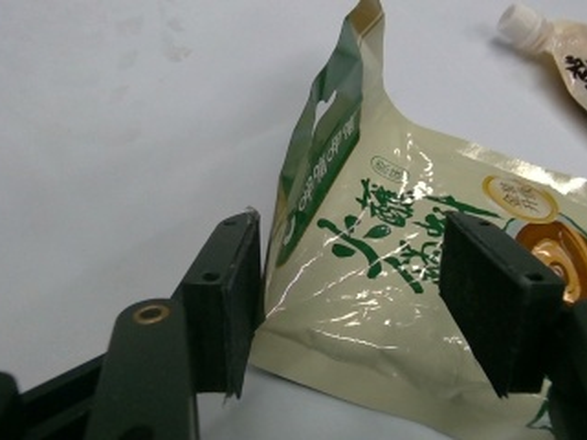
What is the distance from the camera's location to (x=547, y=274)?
6.9 cm

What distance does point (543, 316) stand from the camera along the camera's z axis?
67mm

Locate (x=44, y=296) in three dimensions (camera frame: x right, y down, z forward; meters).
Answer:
(-0.076, 0.023, 0.124)

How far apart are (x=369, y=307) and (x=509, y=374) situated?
60 millimetres

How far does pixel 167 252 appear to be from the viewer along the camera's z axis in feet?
0.448

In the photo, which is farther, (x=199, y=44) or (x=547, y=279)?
(x=199, y=44)

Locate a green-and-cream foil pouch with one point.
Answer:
(435, 266)

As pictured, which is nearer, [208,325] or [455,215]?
[208,325]

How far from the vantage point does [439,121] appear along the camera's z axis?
7.41 inches

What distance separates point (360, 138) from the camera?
0.565 feet

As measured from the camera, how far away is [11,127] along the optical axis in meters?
0.156

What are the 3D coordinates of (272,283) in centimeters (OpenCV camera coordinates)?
(-0.7, 2.1, 13.0)

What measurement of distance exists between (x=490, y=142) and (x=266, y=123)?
10.6cm

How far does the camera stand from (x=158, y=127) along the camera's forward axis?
165 millimetres

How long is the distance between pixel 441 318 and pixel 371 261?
0.029 metres

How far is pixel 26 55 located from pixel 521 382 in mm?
215

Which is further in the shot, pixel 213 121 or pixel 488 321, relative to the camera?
pixel 213 121

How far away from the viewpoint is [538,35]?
214 mm
